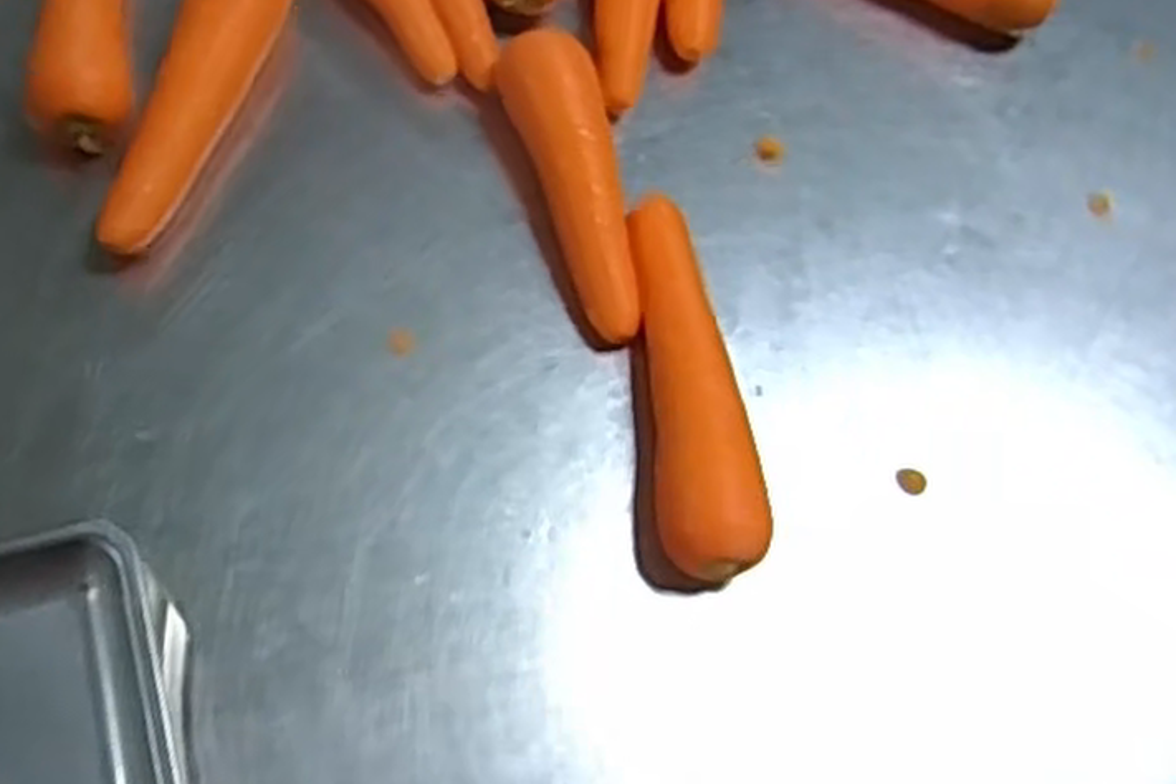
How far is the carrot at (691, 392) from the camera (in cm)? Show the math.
Endpoints: (663, 196), (718, 587)
True size ≈ 17.4 cm
Apparent size = sqrt((718 - 663)^2 + (587 - 196)^2) = 395 px
Focal length ≈ 1290 px
Depth = focal length * true size / apparent size = 1290 * 17.4 / 395 = 56.8 cm
